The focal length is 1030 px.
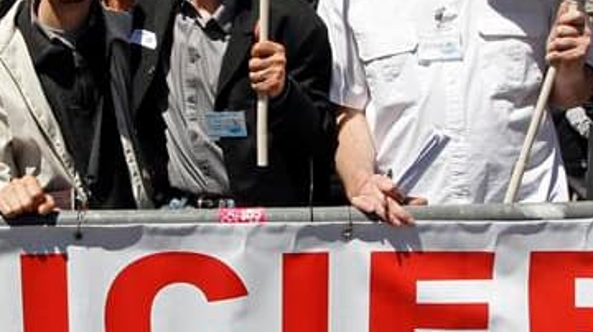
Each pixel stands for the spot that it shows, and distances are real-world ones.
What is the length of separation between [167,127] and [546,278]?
3.65 ft

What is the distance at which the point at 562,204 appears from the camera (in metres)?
2.49

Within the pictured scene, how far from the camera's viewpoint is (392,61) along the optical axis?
289 cm

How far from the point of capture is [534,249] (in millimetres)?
2499

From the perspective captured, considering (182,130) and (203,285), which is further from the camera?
(182,130)

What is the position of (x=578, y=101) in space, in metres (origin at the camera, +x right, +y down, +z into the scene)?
(0.76, -0.18, 2.88)

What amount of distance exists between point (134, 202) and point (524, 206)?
106 centimetres

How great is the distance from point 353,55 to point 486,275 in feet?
2.59

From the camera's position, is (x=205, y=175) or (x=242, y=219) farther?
(x=205, y=175)

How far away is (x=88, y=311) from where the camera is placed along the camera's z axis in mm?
2389

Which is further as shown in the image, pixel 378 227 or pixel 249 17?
pixel 249 17

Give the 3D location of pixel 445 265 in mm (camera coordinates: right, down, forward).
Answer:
(343, 230, 2481)

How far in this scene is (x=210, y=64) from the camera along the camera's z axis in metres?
2.91

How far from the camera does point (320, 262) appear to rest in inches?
96.2

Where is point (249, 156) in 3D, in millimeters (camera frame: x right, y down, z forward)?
(-130, -25, 2849)

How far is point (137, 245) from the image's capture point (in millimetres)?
2387

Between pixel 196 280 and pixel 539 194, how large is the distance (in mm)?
1098

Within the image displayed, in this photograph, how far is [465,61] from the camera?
113 inches

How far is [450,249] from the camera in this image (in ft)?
8.13

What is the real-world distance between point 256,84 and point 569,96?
2.76ft

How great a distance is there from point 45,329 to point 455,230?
99 cm
